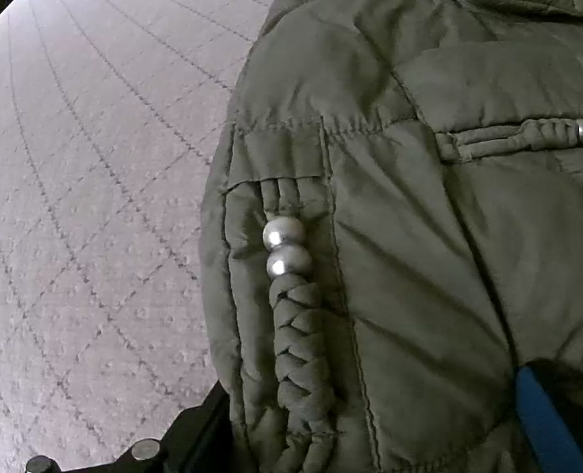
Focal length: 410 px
The point at [66, 346] appears at a camera distance of 13.1 centimetres.
The point at [156, 320] appears at a camera distance of 13.1 centimetres.
The point at [371, 331] appears at a camera distance of 9.5 centimetres.
The point at [576, 172] appears at a camera distance of 11.5 centimetres.
The point at [328, 11] appears at a camera distance of 15.7 centimetres.
The point at [294, 284] appears at a camera distance of 10.1 centimetres.
Measured from the camera, the point at [402, 108] is 13.0 centimetres away.
